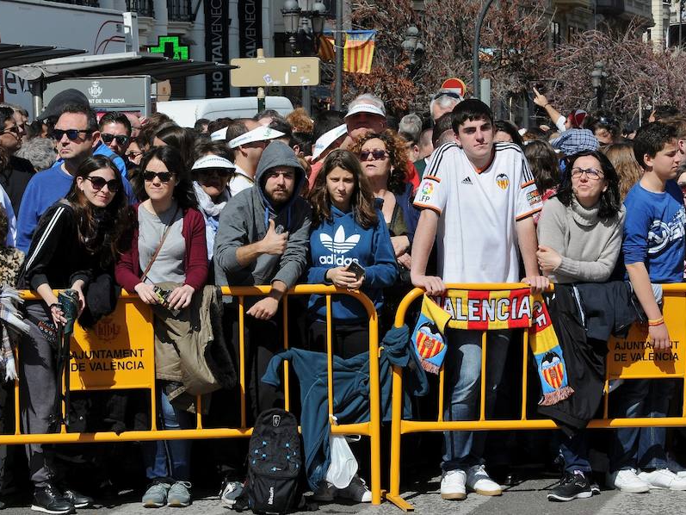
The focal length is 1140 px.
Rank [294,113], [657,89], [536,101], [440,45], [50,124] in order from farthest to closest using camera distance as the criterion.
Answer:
1. [657,89]
2. [440,45]
3. [536,101]
4. [294,113]
5. [50,124]

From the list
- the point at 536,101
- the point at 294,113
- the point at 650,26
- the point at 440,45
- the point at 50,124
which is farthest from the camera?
the point at 650,26

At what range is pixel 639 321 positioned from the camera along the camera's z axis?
20.9 feet

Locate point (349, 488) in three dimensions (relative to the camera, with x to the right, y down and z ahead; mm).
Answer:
(33, 1273, 6274)

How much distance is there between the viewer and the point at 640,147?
21.7ft

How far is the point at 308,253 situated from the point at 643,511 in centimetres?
228

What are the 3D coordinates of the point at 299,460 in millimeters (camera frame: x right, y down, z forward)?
(-235, 1086, 6106)

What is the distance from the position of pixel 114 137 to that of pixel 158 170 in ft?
10.2

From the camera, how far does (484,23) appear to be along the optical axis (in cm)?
3865

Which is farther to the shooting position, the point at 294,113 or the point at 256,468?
the point at 294,113

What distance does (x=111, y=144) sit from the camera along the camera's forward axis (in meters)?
9.14

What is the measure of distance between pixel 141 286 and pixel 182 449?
95 centimetres

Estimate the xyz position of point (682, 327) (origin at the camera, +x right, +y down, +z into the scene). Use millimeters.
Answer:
(1933, 399, 6447)

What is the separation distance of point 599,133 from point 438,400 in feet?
24.0

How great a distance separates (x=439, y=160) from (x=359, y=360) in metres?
1.20

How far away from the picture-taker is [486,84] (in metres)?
16.9

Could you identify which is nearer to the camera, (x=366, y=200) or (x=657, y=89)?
(x=366, y=200)

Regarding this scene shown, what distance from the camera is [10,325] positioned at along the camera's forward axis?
237 inches

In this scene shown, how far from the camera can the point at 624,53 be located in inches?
2008

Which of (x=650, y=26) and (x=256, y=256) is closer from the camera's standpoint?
(x=256, y=256)

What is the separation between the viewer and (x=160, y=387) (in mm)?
6255

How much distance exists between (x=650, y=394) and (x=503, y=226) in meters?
1.35

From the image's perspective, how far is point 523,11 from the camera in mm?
44302
